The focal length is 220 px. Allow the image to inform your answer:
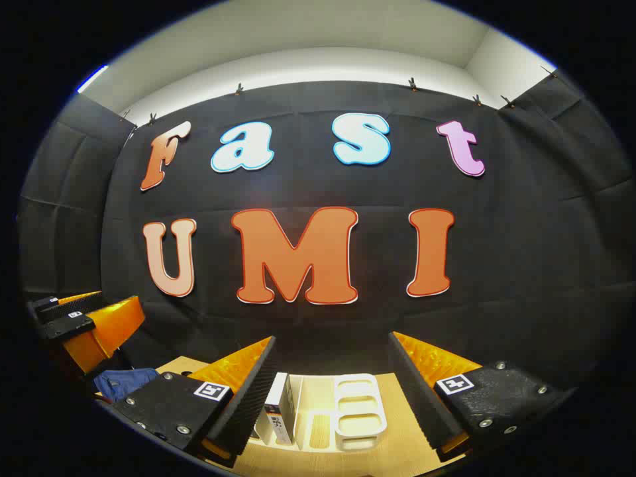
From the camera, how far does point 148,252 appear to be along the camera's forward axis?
0.618 metres

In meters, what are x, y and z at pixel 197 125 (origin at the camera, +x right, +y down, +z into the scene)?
(-0.511, -0.538, 0.658)

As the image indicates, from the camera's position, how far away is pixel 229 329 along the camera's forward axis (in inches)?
24.16

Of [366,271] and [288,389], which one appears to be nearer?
[288,389]

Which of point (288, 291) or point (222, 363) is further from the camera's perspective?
point (288, 291)

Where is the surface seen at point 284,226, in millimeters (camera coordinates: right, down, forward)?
(-92, -38, 580)

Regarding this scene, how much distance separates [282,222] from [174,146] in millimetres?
637

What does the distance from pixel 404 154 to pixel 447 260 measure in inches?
15.57

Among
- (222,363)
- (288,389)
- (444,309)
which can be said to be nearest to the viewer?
(222,363)

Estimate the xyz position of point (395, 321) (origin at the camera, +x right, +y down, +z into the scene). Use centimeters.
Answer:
(22.6, 27.8, 55.2)

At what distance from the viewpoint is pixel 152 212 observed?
2.007ft

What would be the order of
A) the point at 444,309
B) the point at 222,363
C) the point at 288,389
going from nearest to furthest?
the point at 222,363 < the point at 288,389 < the point at 444,309

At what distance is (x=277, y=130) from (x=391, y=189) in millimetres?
443

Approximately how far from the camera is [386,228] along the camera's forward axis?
560 millimetres

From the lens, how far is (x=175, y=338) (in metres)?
0.648

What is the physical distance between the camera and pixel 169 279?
0.613 meters

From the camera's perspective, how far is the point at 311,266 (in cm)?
56.7

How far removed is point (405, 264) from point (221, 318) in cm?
61.4

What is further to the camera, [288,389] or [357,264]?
[357,264]

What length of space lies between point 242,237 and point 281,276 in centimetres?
16.9

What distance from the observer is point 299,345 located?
1.944ft

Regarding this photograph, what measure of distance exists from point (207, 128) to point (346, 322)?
0.939 m

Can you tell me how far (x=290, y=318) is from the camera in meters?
0.585
